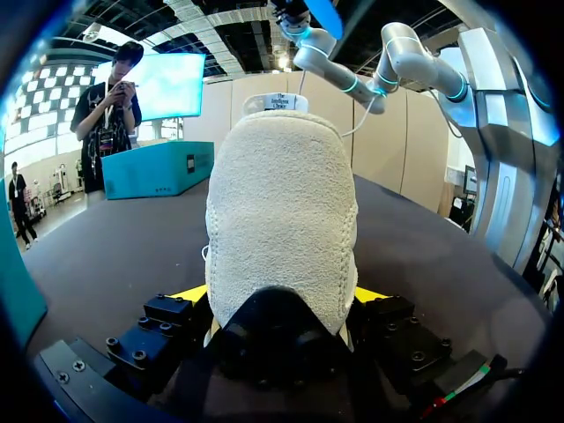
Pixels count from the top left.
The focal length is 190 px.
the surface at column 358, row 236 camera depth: 24 cm.
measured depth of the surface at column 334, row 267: 7 cm.
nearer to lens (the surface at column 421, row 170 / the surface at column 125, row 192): The surface at column 125, row 192.
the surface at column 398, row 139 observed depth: 194 cm.
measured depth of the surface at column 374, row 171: 215 cm.
